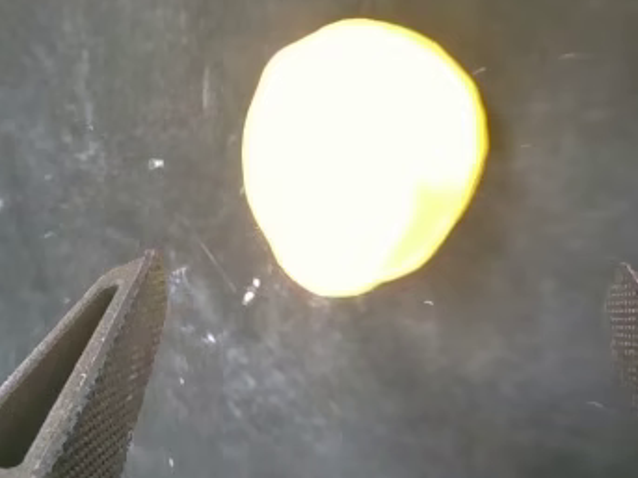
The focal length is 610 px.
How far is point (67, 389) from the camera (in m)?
0.092
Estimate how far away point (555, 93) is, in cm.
18.6
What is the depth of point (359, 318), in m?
0.220
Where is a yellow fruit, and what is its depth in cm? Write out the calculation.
Pixel: (365, 131)
Edge pixels: (307, 36), (421, 264)
Size in pixels = √((421 − 307)² + (264 − 36)²) = 255 px
True size ≈ 6.8 cm
Distance = focal length × true size ÷ size in pixels = 610 × 6.8 ÷ 255 = 16.3 cm
